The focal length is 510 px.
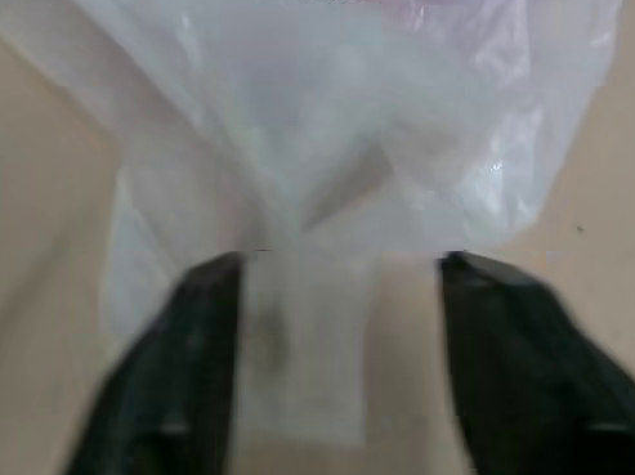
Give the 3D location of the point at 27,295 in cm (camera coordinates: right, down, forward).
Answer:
(-7.3, 1.5, 12.3)

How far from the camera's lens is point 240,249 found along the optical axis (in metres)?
0.11

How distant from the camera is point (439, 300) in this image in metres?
0.10

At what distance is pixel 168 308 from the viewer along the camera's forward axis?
0.07 m

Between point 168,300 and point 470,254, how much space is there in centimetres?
5.6

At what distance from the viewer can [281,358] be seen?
10.6 centimetres

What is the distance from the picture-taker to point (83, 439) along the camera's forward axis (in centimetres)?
6.0

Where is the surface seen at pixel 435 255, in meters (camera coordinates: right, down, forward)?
(0.025, 0.004, 0.107)

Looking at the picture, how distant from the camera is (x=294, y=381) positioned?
0.10 m

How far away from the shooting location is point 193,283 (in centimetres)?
7.9

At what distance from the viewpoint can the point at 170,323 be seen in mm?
70

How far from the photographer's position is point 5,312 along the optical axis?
121 mm

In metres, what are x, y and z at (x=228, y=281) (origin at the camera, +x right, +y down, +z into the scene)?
(-0.015, 0.007, 0.085)
